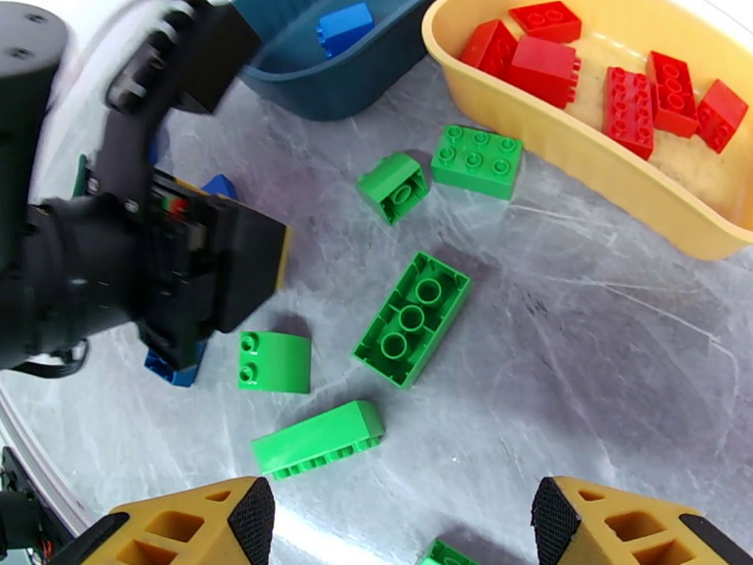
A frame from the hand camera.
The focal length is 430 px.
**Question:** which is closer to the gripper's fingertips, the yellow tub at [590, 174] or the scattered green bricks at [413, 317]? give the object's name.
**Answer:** scattered green bricks

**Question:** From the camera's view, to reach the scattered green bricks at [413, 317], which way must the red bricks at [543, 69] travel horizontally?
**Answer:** left

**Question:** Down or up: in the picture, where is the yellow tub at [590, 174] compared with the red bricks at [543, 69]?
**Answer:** down

